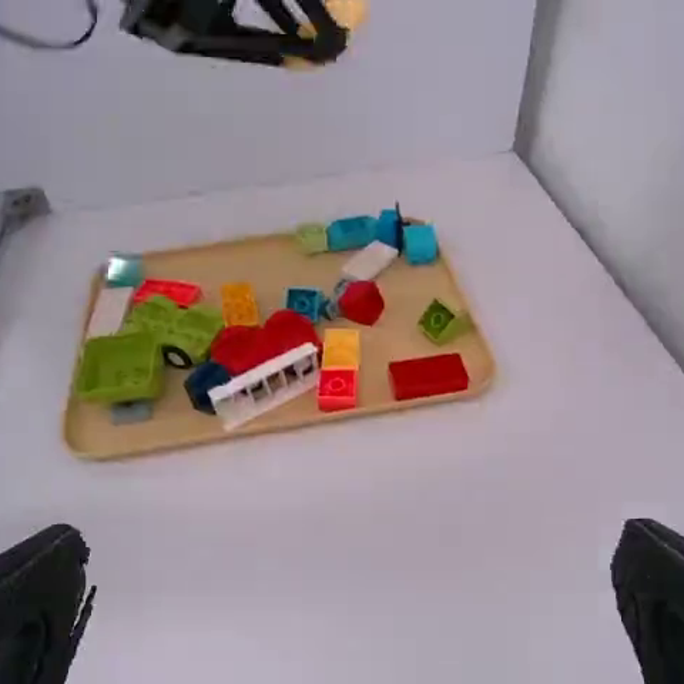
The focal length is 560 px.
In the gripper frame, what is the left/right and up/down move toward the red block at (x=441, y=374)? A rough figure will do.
It's 76 millimetres right and 156 millimetres down.
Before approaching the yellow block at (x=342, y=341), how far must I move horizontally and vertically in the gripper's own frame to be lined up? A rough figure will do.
Go 9 millimetres left and 143 millimetres down.
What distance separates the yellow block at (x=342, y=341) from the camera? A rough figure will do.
I'd say 509 millimetres.
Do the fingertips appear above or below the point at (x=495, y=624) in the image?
In the image, the fingertips are above the point at (x=495, y=624).
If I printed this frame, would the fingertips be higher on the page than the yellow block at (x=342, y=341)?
No.
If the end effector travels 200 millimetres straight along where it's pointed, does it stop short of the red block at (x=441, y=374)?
Yes
